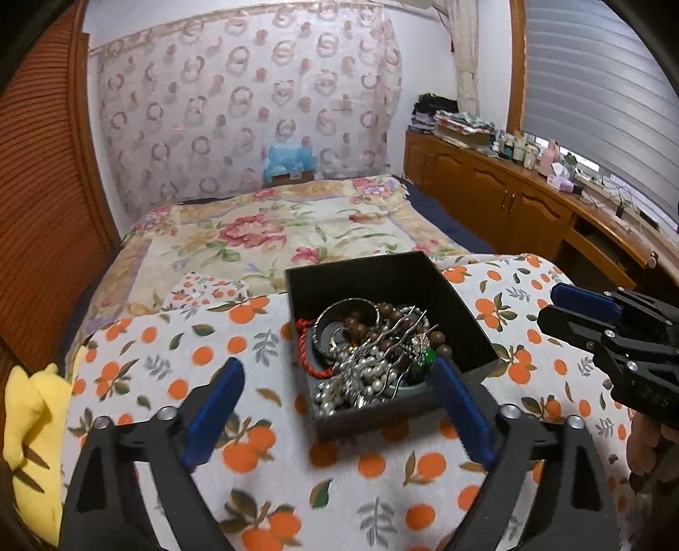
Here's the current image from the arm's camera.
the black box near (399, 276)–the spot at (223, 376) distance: 0.187 metres
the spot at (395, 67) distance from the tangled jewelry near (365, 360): 2.219 metres
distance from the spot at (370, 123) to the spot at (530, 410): 2.086 metres
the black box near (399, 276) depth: 0.240 metres
